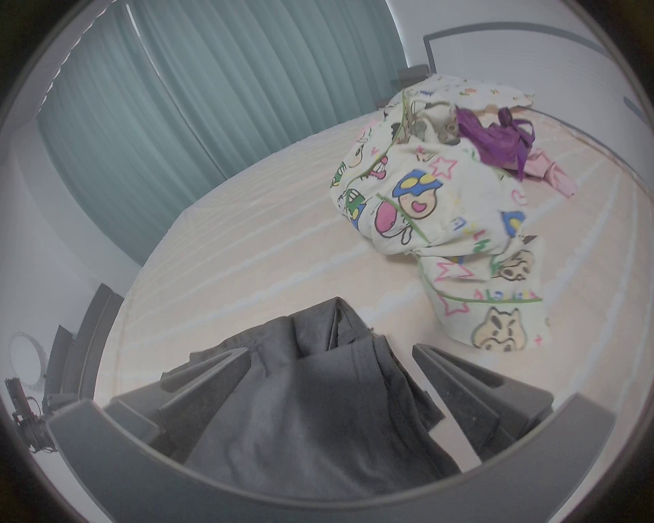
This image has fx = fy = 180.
### What's the spatial distance between the spot at pixel (455, 305) and the spot at pixel (239, 139) (inches)? Round it.
About 60 inches apart.

### closer one? the spot at pixel (239, 326) / the spot at pixel (239, 139)
The spot at pixel (239, 326), I think.

### Determine whether the spot at pixel (455, 305) is located at a distance greater than 9 inches from the camera. Yes or no?
no

